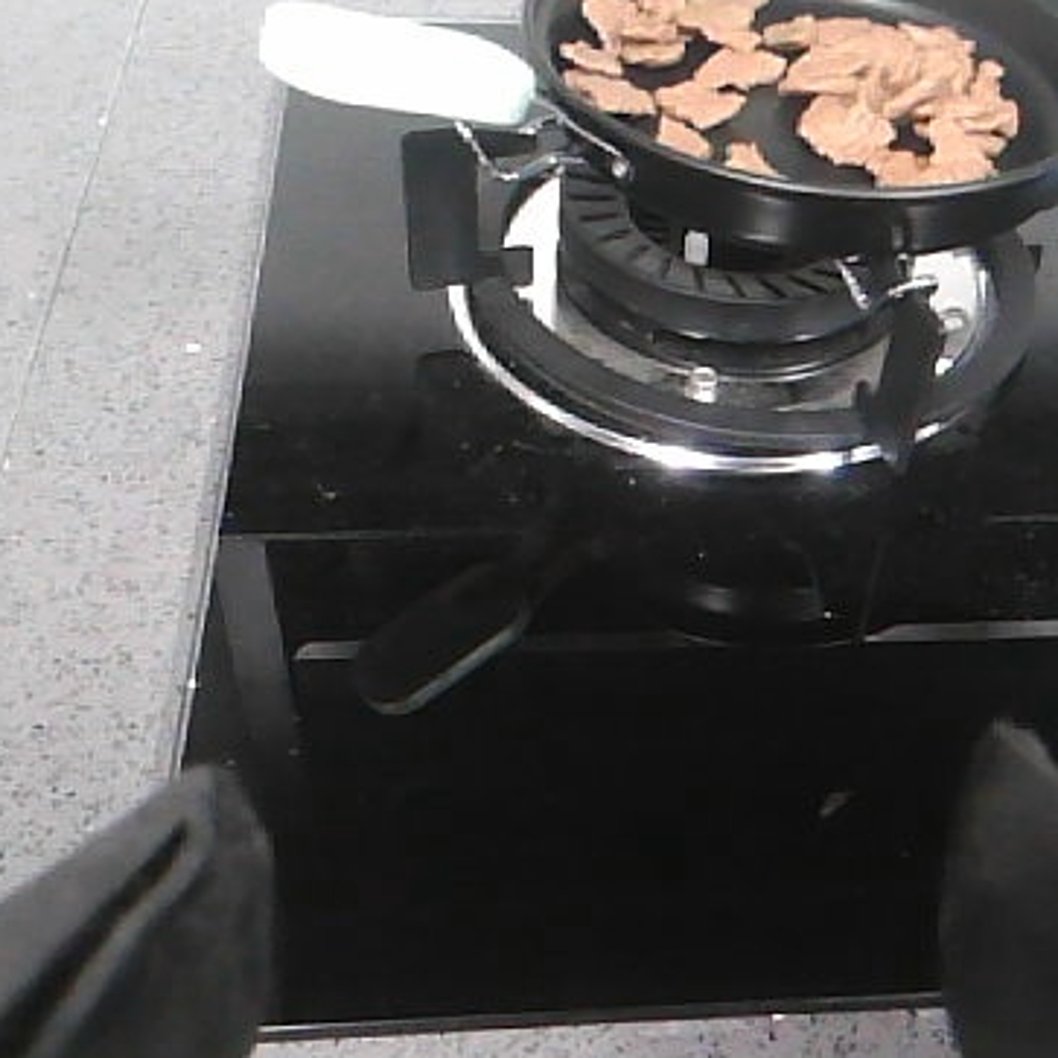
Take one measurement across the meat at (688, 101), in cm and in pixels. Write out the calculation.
Physical span ≈ 2.2 cm
Opposite edges: (658, 92), (733, 115)
Span in the image = √((733 − 658)² + (115 − 92)²) = 78 px
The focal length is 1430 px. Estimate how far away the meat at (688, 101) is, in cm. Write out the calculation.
Depth = focal length × physical span / span in the image = 1430 × 2.2 / 78 = 40.3 cm
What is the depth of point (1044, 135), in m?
0.39
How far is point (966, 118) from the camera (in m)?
0.38
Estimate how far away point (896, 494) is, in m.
0.39
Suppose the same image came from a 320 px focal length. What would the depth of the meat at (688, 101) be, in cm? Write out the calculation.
Depth = focal length × physical span / span in the image = 320 × 2.2 / 78 = 9.0 cm
